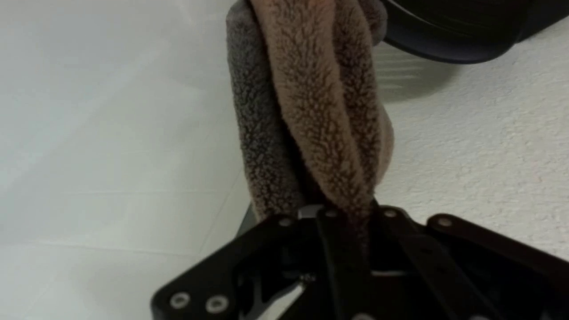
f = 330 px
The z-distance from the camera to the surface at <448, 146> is 41.1 centimeters.
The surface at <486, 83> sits 47.3 centimeters from the camera.
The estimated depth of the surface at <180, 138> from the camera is 67.9 centimeters.
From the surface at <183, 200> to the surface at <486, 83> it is 49.2 centimeters.
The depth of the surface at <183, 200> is 53.0 centimeters.
